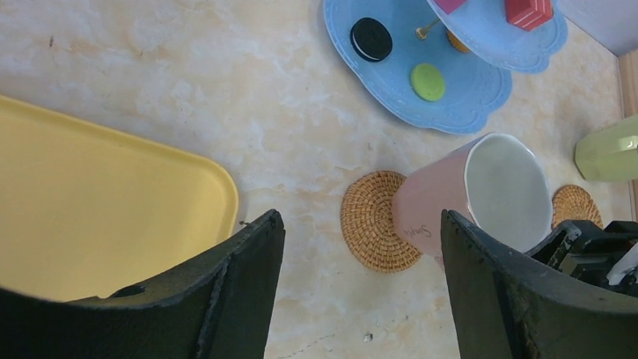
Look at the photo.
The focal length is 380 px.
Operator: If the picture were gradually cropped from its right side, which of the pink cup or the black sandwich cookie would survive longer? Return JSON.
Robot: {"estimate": "the black sandwich cookie"}
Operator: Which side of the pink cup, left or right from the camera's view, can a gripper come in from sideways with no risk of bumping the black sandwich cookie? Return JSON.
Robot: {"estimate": "right"}
